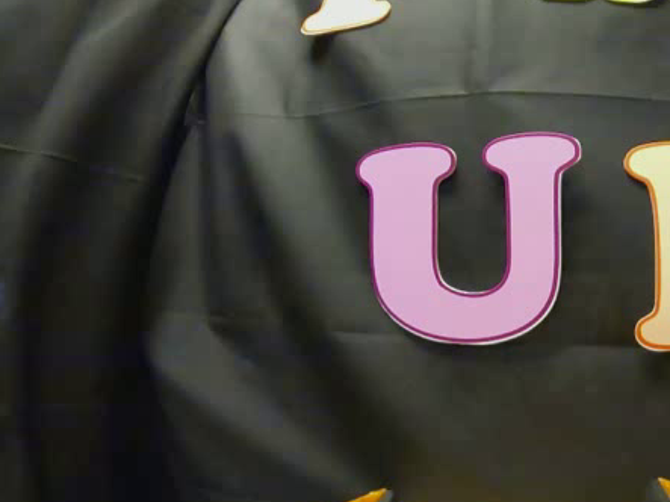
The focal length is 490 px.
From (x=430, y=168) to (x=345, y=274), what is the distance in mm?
209

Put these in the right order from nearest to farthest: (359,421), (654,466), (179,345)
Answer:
(654,466), (359,421), (179,345)

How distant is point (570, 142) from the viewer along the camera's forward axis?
56.6 centimetres

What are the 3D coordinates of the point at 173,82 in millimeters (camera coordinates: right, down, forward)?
(-336, -350, 842)

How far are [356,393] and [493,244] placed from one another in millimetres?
317

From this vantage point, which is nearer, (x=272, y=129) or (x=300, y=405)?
(x=300, y=405)

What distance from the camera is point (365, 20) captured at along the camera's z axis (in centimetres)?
81.5

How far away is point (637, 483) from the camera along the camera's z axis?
1.563ft

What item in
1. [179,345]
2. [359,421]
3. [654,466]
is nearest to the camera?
[654,466]

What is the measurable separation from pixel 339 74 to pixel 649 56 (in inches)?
19.85

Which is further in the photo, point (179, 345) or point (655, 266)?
point (179, 345)

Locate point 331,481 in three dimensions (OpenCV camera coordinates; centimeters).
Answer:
(-3.3, 39.5, 67.8)

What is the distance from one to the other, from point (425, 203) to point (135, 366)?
0.57 m

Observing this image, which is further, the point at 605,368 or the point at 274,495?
the point at 274,495

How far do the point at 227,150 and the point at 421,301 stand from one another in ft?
1.48

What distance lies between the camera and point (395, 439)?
25.65 inches

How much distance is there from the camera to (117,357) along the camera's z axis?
0.73 m

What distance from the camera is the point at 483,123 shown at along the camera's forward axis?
25.33 inches

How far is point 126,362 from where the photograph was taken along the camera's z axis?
29.72 inches

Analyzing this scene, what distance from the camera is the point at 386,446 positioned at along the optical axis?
2.159 feet

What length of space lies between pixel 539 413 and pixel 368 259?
33.9 centimetres

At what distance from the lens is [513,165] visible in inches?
23.58

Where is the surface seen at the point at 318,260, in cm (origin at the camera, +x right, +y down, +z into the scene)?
(-2.6, 1.6, 72.3)
